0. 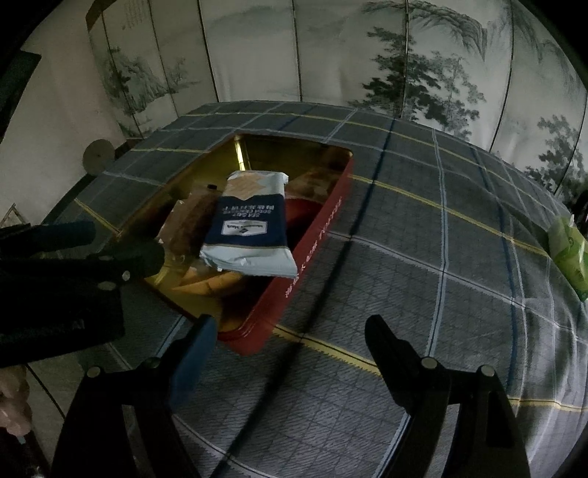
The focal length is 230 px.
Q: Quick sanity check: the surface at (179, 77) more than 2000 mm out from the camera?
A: no
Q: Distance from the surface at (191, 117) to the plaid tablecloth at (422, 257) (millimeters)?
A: 723
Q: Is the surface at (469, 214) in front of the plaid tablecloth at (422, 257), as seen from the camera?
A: no
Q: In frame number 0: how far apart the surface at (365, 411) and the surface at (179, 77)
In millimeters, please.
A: 1717
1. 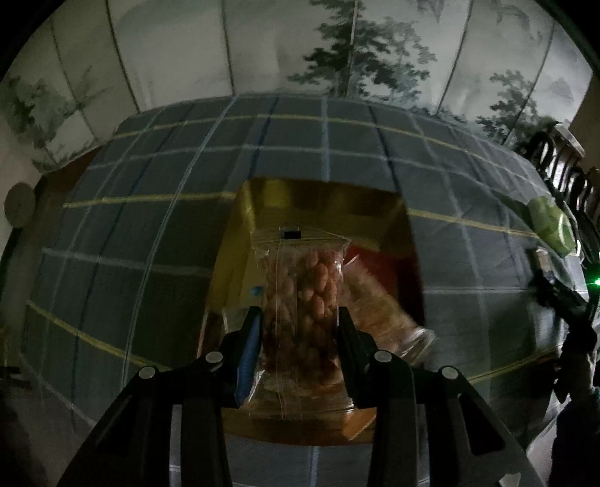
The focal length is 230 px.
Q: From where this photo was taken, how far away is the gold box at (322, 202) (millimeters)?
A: 255
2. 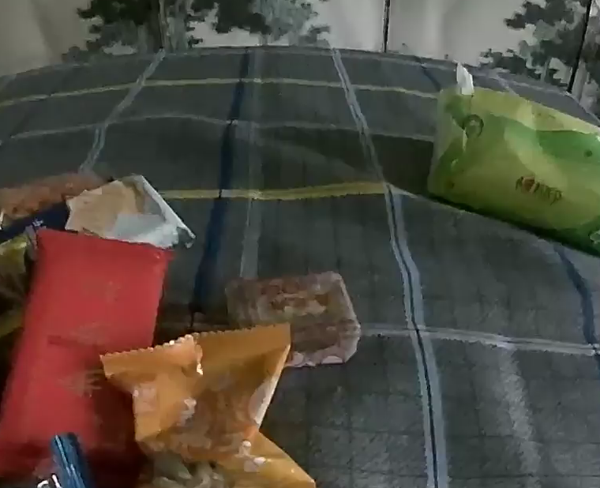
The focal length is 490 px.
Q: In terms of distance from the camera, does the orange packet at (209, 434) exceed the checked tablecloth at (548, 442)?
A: no
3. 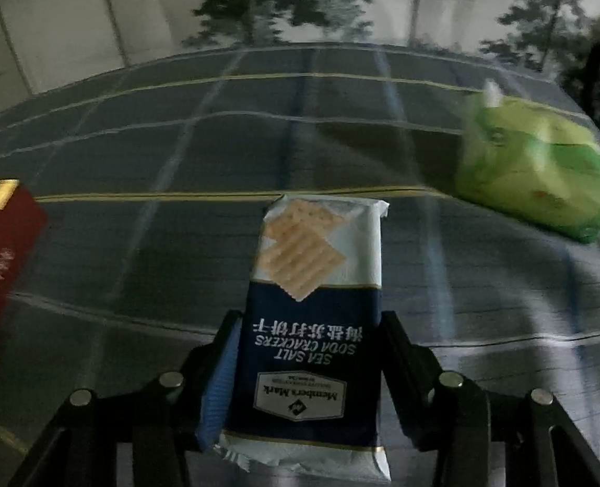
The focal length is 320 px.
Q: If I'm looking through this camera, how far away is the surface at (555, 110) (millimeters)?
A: 314
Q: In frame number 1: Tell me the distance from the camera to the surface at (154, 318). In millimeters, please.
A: 207
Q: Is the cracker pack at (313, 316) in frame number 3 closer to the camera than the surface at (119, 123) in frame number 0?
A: yes
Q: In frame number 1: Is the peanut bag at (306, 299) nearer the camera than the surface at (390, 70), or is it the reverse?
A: peanut bag at (306, 299)
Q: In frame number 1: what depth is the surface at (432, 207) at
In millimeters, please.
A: 286
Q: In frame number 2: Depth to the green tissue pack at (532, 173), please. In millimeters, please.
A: 275
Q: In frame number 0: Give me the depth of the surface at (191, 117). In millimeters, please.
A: 568
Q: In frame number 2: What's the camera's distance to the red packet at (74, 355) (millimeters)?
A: 162
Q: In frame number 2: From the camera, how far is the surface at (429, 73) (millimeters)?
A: 542
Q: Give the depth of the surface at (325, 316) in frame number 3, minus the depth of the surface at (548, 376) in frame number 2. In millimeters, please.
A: -92
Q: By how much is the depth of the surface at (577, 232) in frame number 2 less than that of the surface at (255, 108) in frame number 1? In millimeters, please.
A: 127
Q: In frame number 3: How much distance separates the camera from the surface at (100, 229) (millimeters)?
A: 223
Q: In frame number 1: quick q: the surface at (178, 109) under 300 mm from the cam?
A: no
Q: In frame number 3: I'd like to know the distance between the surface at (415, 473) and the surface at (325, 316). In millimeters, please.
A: 96
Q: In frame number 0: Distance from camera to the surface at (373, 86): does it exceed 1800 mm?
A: no
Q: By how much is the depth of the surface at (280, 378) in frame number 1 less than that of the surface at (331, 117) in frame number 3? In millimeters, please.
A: 193
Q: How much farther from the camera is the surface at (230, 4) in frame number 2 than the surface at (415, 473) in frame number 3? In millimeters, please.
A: 840
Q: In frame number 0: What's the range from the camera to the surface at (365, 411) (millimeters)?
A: 124
